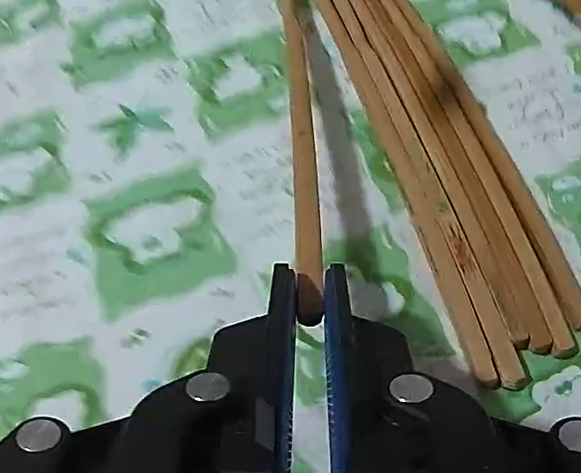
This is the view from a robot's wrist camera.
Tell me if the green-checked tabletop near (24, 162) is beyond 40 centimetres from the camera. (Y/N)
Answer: N
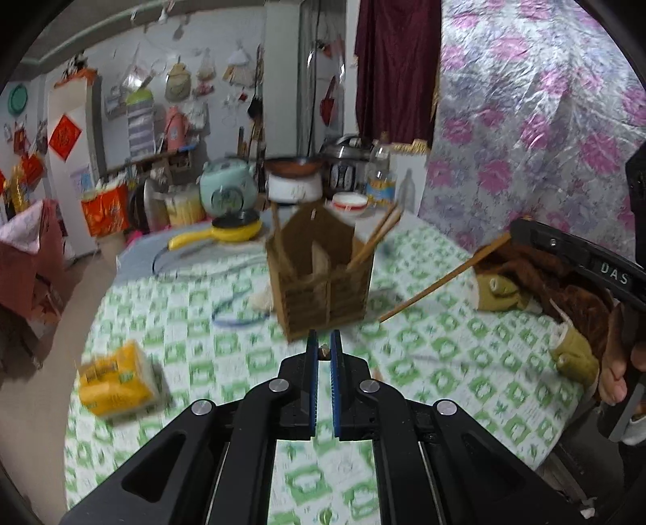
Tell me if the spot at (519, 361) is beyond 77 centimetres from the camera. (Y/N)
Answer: N
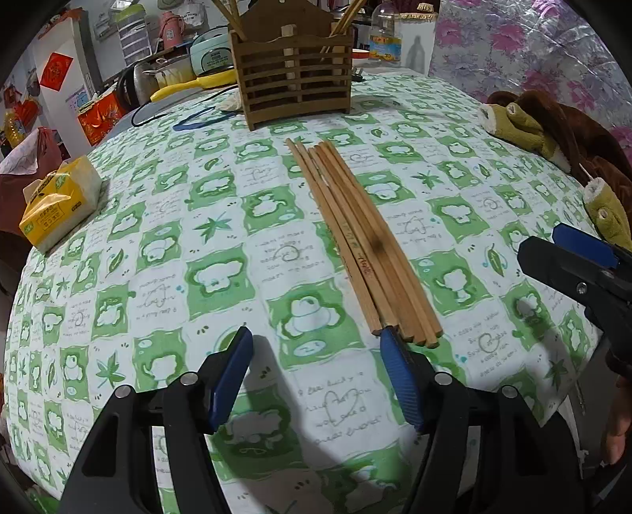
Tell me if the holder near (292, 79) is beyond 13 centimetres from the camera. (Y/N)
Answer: Y
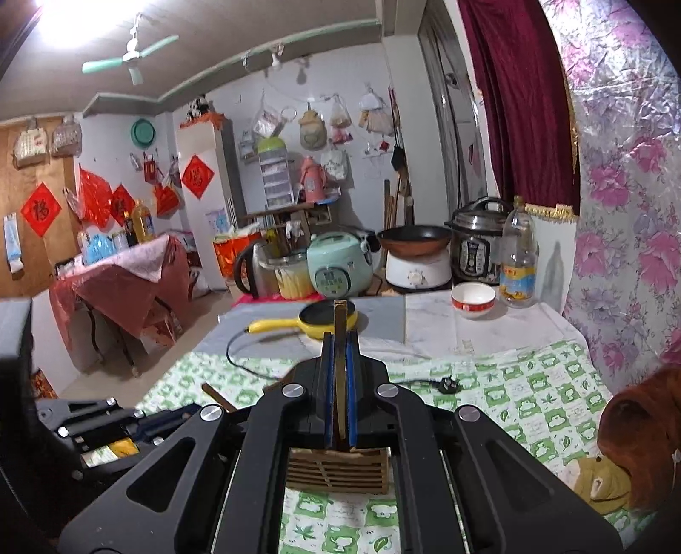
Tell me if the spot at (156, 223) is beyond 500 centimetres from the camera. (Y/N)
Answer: N
